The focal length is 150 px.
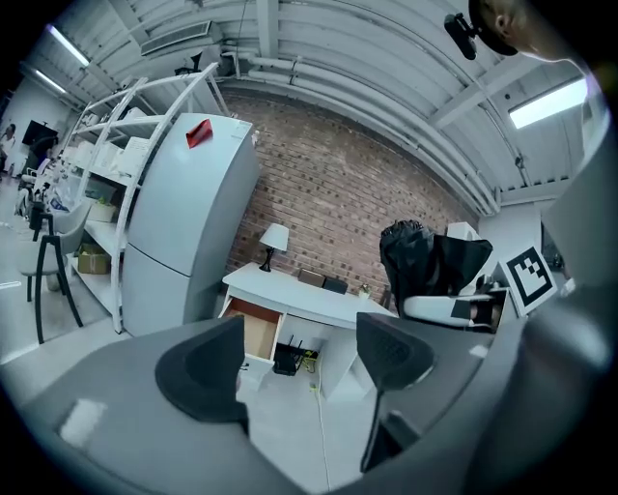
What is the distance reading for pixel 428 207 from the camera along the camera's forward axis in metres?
1.55

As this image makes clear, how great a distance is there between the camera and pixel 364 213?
4.561 feet

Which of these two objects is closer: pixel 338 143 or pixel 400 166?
pixel 338 143

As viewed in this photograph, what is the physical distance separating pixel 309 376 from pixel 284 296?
35.72 inches

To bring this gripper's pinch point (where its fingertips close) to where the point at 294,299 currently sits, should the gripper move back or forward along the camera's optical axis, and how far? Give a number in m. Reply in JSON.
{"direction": "forward", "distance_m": 0.670}

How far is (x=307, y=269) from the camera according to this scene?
4.300 feet

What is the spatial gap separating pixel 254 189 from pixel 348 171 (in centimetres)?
93.0

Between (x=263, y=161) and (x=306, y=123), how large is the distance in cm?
66.0

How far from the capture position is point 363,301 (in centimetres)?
124.0

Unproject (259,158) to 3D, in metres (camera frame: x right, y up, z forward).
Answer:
(-0.459, 0.830, 1.218)

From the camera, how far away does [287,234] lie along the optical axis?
3.656ft

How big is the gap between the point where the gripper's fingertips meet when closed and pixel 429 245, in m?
0.14

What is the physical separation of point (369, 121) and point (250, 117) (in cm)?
133.1

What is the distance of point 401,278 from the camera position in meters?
0.15

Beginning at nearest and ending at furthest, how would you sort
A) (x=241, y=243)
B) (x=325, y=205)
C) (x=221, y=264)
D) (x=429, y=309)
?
(x=429, y=309), (x=221, y=264), (x=241, y=243), (x=325, y=205)

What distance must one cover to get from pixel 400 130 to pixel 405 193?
0.77 meters

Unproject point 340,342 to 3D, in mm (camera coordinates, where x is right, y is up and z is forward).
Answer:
(257, -770, 1019)

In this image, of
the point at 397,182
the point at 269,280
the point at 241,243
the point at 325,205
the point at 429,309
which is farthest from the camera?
the point at 397,182

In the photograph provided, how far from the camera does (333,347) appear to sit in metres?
1.07

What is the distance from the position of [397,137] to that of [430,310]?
2.10 meters

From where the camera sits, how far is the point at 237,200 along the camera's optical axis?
889 mm

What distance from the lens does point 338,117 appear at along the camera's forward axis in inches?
52.63

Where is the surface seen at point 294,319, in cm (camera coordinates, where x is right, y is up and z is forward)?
(-11.6, -65.9, 121.7)

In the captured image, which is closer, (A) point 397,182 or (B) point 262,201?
(B) point 262,201

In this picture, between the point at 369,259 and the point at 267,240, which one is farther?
the point at 369,259

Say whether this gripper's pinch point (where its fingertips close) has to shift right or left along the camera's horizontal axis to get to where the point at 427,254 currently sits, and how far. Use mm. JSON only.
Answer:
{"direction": "right", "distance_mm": 119}

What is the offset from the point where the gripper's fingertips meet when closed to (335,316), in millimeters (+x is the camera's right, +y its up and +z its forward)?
(141, -330, 626)
